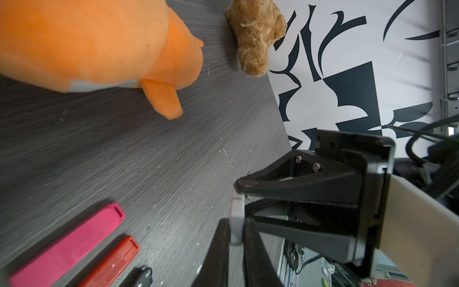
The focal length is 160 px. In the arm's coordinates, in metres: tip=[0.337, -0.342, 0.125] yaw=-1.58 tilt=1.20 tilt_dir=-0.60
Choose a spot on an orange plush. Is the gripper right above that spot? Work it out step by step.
Orange plush: at (74, 45)
Spot straight below the gripper: (141, 224)
Gap right in the image: about -0.088 m
Gap up in the image: about 0.074 m
Image right, in the arm's axes = (cos(yaw), sin(yaw)) = (cos(-1.58), sin(-1.58)) = (-0.009, -1.000)
Image up, in the arm's axes = (-sin(yaw), cos(yaw)) = (1.000, -0.009)
Move = gap right * image right + gap up * image up = -0.088 * (-0.009, -1.000) + 0.074 * (1.000, -0.009) = (0.075, 0.087) m
New position = tip + move = (0.337, -0.342) + (0.075, 0.087) = (0.412, -0.255) m
Distance to move = sqrt(0.075^2 + 0.087^2) = 0.115 m
Lined up (within 0.02 m)? 0.115 >= 0.02, so no
